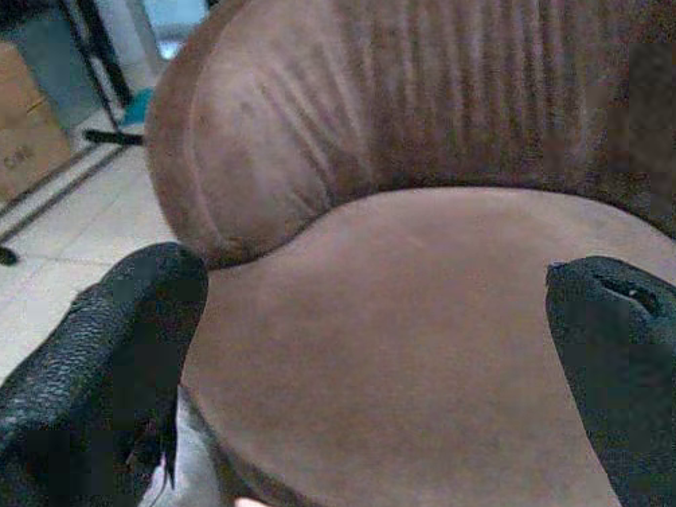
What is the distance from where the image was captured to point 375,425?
0.540 meters

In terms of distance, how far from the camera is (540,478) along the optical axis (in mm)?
487

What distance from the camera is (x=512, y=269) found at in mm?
666

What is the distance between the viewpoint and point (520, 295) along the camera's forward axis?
62.8cm

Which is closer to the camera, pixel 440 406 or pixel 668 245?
pixel 440 406

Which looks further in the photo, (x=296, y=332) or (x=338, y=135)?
(x=338, y=135)

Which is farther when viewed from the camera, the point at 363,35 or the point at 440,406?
the point at 363,35

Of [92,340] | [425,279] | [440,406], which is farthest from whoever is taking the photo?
[425,279]

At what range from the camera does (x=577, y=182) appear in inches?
31.11

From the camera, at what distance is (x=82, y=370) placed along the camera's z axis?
0.063 meters

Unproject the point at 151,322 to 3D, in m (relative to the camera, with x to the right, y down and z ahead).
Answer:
(-0.026, 0.010, 0.076)

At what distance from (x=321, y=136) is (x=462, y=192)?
231mm

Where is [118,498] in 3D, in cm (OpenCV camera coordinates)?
(-2.8, 3.1, 7.0)

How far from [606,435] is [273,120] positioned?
2.322 feet

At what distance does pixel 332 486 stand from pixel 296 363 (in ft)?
0.437

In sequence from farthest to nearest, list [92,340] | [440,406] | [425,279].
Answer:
[425,279], [440,406], [92,340]

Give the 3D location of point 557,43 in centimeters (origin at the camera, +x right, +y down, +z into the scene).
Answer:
(29.0, -27.8, 72.0)

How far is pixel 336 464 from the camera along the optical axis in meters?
0.532

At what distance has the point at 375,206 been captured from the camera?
84.2 centimetres

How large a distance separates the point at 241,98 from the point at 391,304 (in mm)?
333

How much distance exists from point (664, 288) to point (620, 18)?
73.3 cm

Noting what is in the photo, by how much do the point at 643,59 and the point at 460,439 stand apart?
51.0cm

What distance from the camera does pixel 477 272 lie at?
667mm
